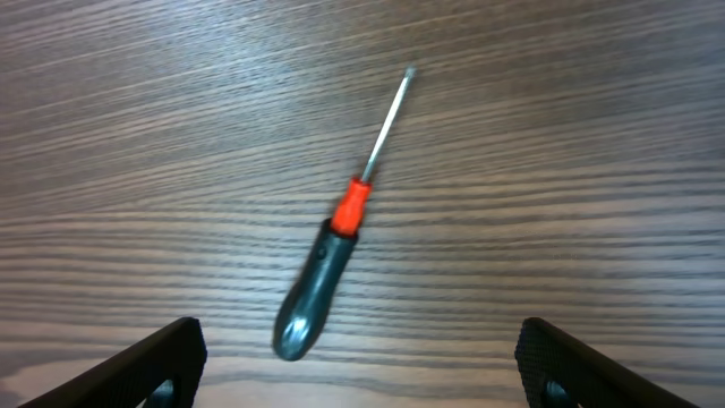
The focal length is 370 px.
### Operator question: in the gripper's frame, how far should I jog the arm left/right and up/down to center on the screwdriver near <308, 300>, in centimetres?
Left: 2.4 cm and down: 4.0 cm.

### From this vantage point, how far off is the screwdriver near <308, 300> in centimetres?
About 16.7 cm.

